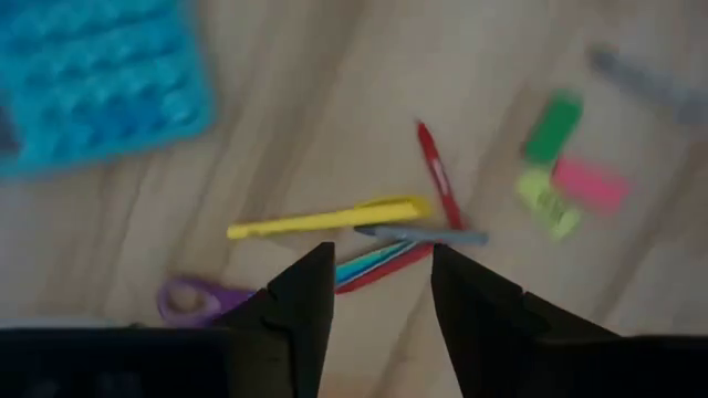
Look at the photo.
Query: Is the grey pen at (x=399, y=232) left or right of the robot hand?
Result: Right.
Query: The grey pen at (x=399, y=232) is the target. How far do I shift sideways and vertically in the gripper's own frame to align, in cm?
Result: 1.8cm right / 4.5cm down.
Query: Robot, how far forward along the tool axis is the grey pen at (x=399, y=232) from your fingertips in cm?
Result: 12.1cm.
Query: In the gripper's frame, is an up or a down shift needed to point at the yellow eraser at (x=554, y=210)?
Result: Down.
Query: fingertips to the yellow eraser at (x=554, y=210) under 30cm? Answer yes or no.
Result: Yes.
